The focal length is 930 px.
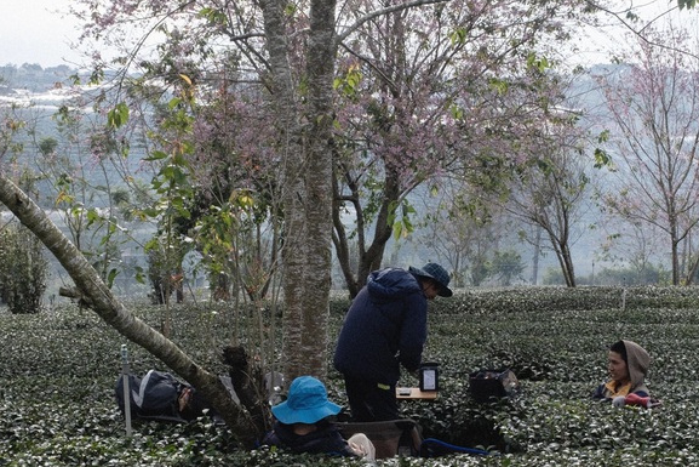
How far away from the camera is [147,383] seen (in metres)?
6.40

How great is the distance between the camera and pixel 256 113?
40.8 ft

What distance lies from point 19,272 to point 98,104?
17.7 m

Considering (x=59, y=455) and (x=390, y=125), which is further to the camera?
(x=390, y=125)

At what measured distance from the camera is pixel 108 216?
21.4 ft

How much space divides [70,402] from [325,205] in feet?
7.97

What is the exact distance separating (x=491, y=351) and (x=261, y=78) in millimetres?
4154

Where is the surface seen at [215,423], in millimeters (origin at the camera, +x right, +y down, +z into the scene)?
(-863, 1225, 5989)

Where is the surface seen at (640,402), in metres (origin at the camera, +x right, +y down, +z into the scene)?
(2.17, 1.25, 6.82)

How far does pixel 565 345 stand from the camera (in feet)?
35.8

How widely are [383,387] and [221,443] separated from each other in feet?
3.96

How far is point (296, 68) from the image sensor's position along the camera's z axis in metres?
9.63

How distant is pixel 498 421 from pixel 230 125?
4.03 meters

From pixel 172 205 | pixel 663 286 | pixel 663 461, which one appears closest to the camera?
pixel 663 461

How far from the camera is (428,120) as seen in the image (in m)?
14.7

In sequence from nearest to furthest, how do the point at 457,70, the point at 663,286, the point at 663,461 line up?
the point at 663,461, the point at 457,70, the point at 663,286

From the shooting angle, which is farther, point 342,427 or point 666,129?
point 666,129

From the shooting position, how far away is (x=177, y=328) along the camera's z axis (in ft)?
39.1

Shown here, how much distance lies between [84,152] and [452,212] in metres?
6.00

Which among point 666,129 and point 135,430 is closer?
point 135,430

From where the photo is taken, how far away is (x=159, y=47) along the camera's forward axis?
10825 mm

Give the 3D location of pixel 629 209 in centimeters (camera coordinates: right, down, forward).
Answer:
(887, -77, 2932)

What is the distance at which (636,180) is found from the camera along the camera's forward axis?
2682 cm
